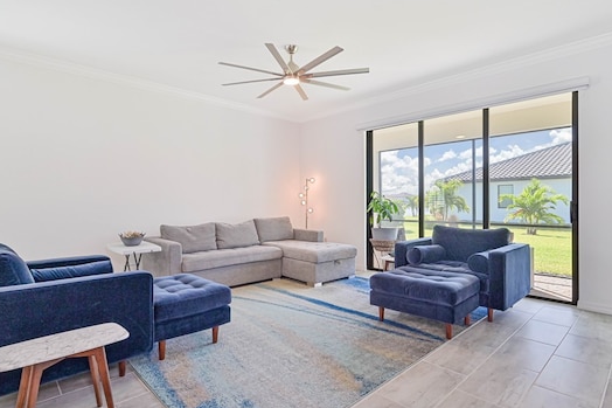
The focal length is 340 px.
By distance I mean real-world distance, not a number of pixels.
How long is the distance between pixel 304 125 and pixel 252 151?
4.35 ft

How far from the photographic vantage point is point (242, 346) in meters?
2.69

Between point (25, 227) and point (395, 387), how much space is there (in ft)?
13.2

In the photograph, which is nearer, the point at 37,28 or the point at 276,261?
the point at 37,28

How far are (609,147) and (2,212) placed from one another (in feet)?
20.8

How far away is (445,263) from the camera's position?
13.0ft

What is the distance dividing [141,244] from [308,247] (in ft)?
7.34

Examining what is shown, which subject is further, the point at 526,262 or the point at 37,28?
the point at 526,262

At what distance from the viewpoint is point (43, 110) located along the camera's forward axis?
3710 millimetres

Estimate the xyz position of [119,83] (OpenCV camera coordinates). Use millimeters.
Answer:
(-2438, -1565, 4295)

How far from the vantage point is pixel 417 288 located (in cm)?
304

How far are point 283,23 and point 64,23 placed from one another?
1988mm

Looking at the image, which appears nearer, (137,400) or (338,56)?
(137,400)

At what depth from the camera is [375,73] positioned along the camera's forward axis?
446 centimetres

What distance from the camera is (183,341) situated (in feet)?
9.02

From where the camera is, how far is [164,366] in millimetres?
2329

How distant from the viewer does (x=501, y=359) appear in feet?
8.46

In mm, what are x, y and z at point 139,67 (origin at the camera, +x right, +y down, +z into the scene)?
(-2025, -1651, 4012)

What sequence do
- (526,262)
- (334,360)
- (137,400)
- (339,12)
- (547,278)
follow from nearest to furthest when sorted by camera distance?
1. (137,400)
2. (334,360)
3. (339,12)
4. (526,262)
5. (547,278)

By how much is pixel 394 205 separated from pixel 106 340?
4615 mm

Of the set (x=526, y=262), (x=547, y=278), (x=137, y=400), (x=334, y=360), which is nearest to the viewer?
(x=137, y=400)

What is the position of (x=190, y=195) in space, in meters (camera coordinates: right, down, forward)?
(-1.78, -0.12, 5.10)

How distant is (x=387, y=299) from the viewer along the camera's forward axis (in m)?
3.24
